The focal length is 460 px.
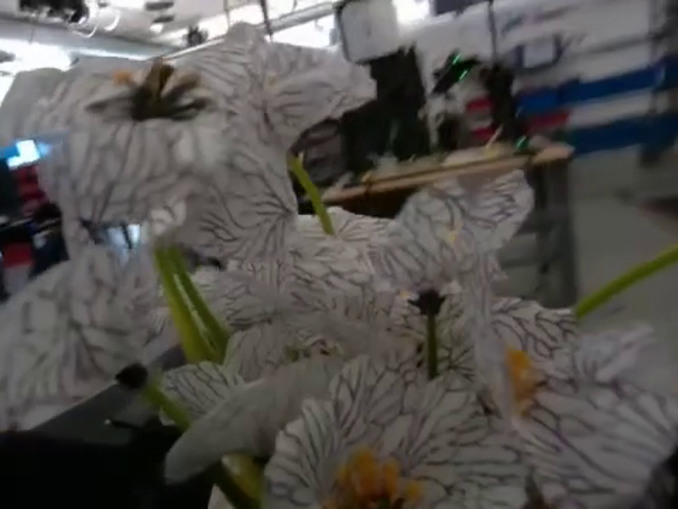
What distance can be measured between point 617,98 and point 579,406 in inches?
203.20

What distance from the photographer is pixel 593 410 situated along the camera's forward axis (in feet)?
0.214

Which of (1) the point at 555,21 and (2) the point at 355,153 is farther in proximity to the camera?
(1) the point at 555,21

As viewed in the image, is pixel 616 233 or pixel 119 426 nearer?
pixel 119 426

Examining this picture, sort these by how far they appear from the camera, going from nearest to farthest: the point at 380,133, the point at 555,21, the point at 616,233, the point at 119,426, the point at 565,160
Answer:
the point at 119,426 → the point at 565,160 → the point at 380,133 → the point at 616,233 → the point at 555,21

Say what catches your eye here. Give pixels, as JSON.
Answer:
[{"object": "white blossoms", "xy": [324, 325]}]

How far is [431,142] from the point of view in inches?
105.97

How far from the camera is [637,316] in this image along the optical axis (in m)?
2.218

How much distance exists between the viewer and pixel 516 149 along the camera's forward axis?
241.6cm

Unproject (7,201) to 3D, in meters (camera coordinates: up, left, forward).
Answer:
(0.456, 2.843, 3.731)

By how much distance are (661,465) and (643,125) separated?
5.273 m

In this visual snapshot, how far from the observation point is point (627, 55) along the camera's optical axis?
165.65 inches

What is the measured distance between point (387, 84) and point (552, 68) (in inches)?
96.13

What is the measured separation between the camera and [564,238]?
2513 millimetres

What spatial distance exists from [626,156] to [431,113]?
2.866m

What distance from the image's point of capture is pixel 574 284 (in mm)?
2553

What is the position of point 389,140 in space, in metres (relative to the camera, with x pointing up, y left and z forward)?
(0.653, -0.283, 2.653)

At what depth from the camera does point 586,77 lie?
4297mm
